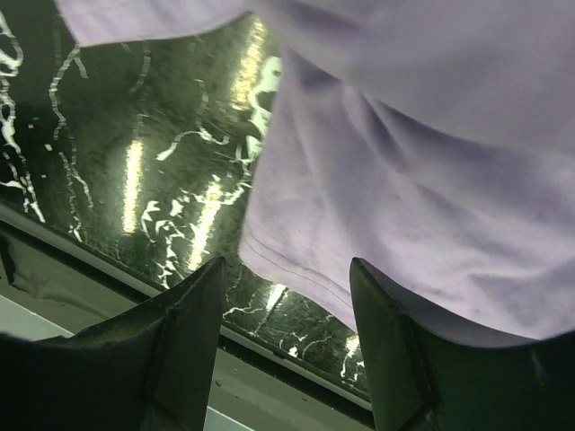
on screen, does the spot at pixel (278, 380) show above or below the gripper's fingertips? below
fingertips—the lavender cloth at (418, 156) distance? 68mm
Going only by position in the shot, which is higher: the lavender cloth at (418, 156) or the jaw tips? the lavender cloth at (418, 156)
